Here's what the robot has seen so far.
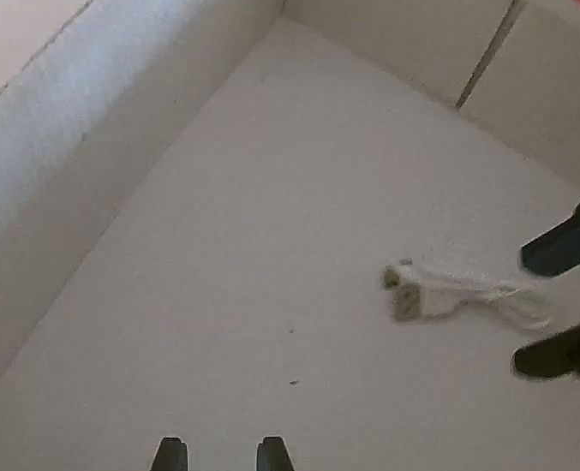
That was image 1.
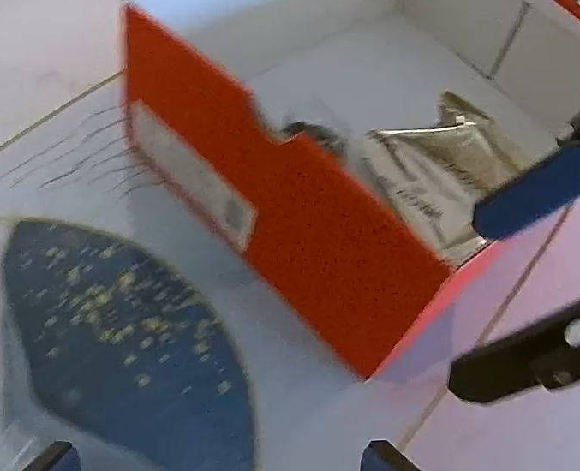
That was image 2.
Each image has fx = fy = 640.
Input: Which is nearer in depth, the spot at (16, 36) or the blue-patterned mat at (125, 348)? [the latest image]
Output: blue-patterned mat at (125, 348)
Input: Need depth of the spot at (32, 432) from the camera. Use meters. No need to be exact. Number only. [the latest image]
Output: 0.27
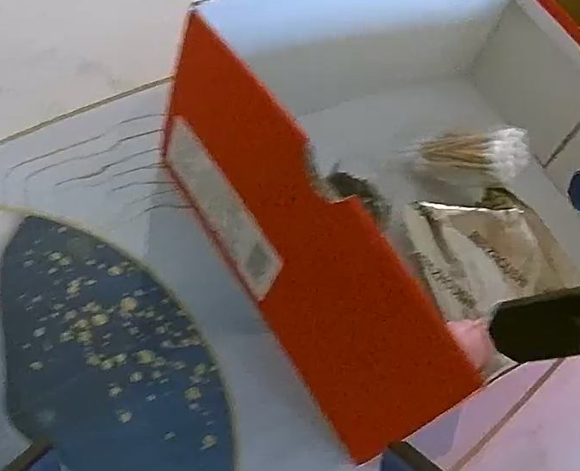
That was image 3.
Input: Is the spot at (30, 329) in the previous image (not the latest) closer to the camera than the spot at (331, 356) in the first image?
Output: No
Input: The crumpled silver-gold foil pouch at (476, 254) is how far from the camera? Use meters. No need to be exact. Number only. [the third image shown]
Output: 0.37
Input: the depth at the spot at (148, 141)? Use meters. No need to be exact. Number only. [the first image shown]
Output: 0.26
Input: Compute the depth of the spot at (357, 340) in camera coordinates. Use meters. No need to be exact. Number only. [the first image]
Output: 0.26
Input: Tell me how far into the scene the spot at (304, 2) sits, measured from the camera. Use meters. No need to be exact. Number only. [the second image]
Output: 0.43
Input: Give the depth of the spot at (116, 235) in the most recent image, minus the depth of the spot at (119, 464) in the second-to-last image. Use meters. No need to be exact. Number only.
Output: 0.06
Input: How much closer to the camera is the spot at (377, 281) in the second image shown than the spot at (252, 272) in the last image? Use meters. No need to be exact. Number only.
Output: 0.05
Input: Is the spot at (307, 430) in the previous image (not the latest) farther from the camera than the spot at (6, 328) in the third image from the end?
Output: Yes
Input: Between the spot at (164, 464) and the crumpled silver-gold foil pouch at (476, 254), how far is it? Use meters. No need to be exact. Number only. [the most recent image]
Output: 0.21
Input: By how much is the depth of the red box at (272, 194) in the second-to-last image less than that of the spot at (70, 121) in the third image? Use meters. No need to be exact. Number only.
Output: 0.07
